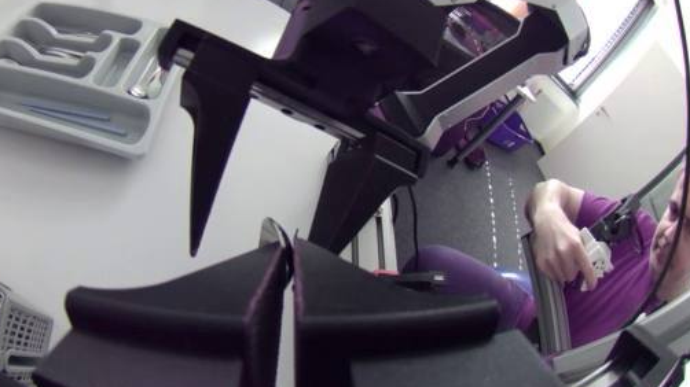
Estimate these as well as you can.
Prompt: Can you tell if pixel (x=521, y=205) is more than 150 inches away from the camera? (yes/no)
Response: No

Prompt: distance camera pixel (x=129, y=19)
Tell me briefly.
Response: Depth: 15 inches.

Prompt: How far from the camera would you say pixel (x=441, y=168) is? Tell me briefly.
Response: Around 78 inches.

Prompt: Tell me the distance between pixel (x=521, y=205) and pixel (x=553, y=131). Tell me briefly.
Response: About 58 inches apart.

